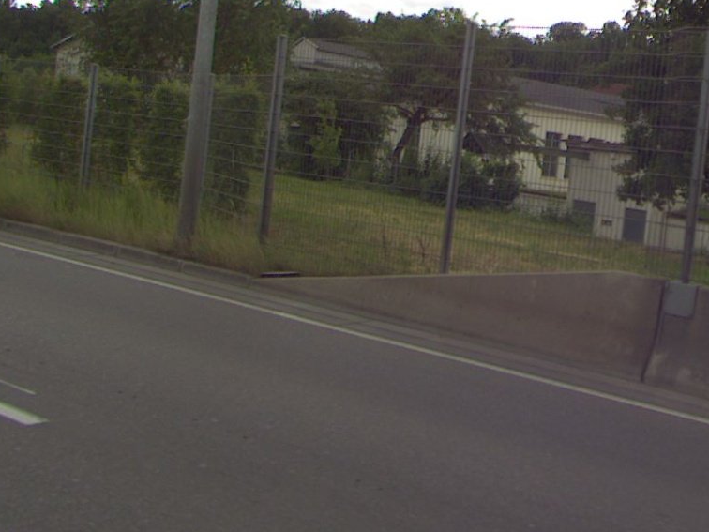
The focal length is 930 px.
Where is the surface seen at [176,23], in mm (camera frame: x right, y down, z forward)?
(-7698, -10452, 43407)

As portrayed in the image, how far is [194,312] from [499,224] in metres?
10.8

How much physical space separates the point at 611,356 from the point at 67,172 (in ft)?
39.2

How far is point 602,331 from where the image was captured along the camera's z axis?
25.1 ft

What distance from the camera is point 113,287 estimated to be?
9552mm

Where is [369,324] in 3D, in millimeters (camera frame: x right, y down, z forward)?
(166, 512, 8832)

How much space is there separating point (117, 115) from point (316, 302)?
7.98 metres

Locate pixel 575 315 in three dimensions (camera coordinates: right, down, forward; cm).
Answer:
(190, 43, 785)

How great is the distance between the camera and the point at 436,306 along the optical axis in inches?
343

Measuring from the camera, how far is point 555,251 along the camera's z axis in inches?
538

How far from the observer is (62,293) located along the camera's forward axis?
356 inches

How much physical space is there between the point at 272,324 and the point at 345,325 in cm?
66

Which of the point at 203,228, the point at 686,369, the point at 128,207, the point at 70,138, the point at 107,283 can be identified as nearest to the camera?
the point at 686,369

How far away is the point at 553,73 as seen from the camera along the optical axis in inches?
324

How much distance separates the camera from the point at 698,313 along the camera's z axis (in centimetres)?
713

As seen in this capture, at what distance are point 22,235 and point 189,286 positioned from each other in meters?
3.55

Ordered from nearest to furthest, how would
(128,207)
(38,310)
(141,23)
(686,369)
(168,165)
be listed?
1. (686,369)
2. (38,310)
3. (128,207)
4. (168,165)
5. (141,23)

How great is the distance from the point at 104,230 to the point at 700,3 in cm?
1069

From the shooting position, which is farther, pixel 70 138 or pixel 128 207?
pixel 70 138

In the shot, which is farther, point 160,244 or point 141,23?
point 141,23

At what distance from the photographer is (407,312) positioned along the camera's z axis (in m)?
8.88

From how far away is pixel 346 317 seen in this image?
30.0 ft

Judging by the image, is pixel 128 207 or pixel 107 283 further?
pixel 128 207
